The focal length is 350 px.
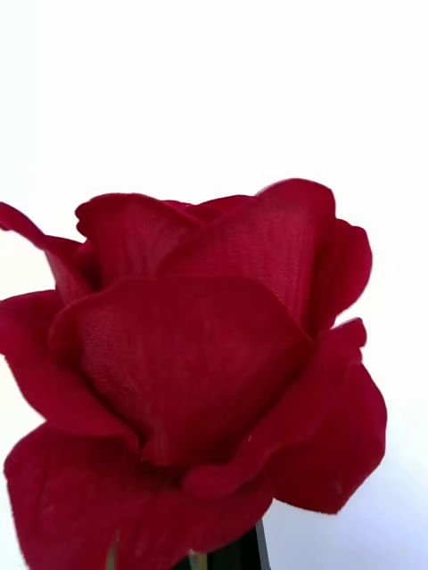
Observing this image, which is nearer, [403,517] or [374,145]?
[403,517]

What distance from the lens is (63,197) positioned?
191 mm

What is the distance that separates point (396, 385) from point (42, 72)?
27.5 centimetres

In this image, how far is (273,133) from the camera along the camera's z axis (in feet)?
0.716

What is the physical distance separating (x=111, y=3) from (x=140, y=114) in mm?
82

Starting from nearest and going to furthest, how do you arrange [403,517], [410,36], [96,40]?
1. [403,517]
2. [96,40]
3. [410,36]

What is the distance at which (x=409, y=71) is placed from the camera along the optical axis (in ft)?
0.802

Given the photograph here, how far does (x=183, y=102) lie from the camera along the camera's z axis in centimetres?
21.4

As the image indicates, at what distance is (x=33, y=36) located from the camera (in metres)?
0.208

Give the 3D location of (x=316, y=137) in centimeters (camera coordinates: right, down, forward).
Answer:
(6.6, -9.5, 22.2)

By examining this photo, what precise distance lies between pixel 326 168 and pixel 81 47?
0.552ft

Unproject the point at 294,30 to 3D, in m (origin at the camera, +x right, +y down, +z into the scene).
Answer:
(0.057, -0.175, 0.237)

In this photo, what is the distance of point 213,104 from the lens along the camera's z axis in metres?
0.216

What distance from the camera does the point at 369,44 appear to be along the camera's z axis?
9.62 inches

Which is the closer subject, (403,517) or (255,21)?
(403,517)

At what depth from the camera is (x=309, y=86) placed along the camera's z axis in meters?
0.230

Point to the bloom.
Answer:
(196, 356)

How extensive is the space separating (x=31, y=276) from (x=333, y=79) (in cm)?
22.7
